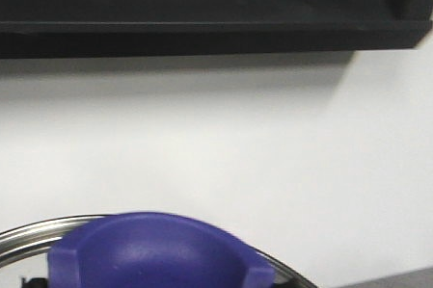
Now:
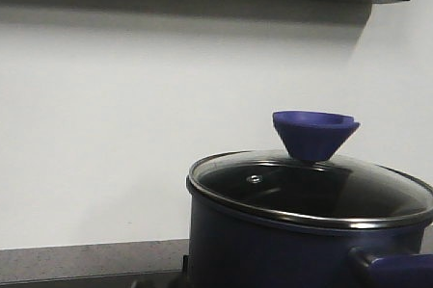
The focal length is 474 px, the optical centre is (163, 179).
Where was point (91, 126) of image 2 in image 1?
out of view
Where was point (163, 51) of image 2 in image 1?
[80, 124]
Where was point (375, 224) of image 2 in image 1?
out of view
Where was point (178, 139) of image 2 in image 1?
hidden
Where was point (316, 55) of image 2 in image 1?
[287, 108]
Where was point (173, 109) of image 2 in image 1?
[99, 197]
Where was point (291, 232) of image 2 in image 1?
out of view
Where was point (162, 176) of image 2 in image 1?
hidden
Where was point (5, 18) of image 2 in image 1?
out of view
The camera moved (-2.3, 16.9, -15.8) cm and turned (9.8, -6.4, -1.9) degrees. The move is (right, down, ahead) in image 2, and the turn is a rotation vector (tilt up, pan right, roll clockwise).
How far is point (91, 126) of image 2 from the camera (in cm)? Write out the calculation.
Match in image 1: out of view, so can't triangulate
Estimated depth ~ 54.8 cm
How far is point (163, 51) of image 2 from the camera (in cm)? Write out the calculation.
Match in image 1: (80, 124)
Lens distortion: small
Without the rotation = (80, 124) rotated by (-9.8, 6.4, 1.9) degrees = (135, 204)
Parallax in y = 204 - 51 = 153 px
Pixels from centre = 204 - 179 = 25 px
Depth = (focal length * move down - pixels from centre * move ahead) / parallax = (474 * 16.9 - 25 * (-15.8)) / 153 = (8010.6 - (-395)) / 153 = 8405.6 / 153 = 54.9 cm
